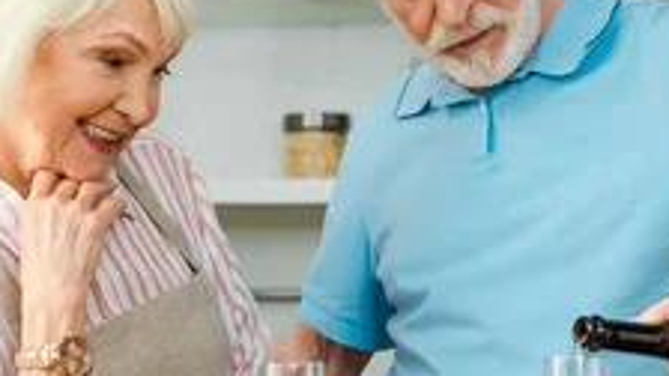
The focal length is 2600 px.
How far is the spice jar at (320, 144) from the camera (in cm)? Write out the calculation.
Endpoints: (282, 127), (350, 127)
Actual size ~ 13.2 cm
Size in pixels = 350 - 282 = 68 px
Depth = focal length * actual size / size in pixels = 2600 * 13.2 / 68 = 504.7 cm
